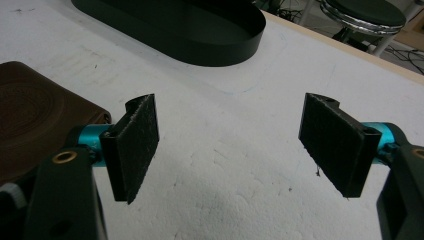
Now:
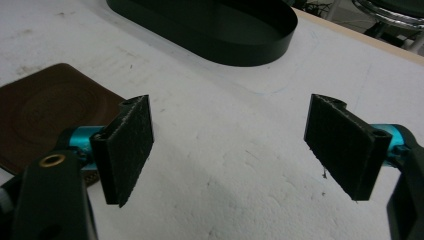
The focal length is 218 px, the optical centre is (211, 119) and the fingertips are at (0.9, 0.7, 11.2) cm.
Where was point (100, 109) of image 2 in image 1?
[56, 110]
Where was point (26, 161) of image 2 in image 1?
out of view
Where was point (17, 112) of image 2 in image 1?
out of view
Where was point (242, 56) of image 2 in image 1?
[213, 56]
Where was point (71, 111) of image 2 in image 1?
[22, 112]
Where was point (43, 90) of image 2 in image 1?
out of view
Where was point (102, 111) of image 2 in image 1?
[58, 112]
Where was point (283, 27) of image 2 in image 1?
[252, 28]
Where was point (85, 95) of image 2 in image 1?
[40, 95]
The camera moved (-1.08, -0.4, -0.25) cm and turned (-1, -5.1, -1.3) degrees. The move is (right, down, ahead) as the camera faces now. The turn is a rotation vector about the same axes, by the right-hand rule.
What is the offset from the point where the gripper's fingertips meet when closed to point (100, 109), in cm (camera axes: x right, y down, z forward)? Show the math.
Same point in image 1: (56, 110)
Lens distortion: small, but the shift is too small to rely on once the turn is undone
Depth by eye ≈ 16.3 cm
Right of the camera = (x − centre x) × depth ÷ focal length = (100 − 211) × 16.3 ÷ 218 = -8.3 cm
Down from the camera = (y − centre y) × depth ÷ focal length = (109 − 119) × 16.3 ÷ 218 = -0.7 cm
From the fingertips = (right, down, depth) − fingertips = (-8.3, -0.7, 16.3) − (0.9, 0.7, 11.2) = (-9.2, -1.4, 5.1) cm
Between the fingers? no
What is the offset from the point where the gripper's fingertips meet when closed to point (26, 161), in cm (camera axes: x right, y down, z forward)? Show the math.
Same point in image 1: out of view, so can't triangulate
Depth by eye ≈ 14.2 cm
Right of the camera ≈ -12.2 cm
Down from the camera ≈ 2.8 cm
From the fingertips = (right, down, depth) − fingertips = (-12.2, 2.8, 14.2) − (0.9, 0.7, 11.2) = (-13.1, 2.1, 3.0) cm
Between the fingers? no
